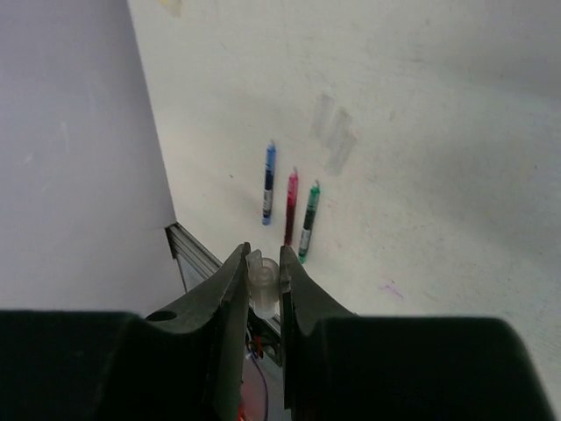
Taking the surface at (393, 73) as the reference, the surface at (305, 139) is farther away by 0.097 m.
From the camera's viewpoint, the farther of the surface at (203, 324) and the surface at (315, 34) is the surface at (315, 34).
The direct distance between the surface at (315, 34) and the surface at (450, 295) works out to 0.239 m.
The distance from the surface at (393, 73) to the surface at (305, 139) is 0.114 m.
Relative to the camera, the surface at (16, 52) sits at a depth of 0.514 m.
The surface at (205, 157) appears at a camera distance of 0.530 m.
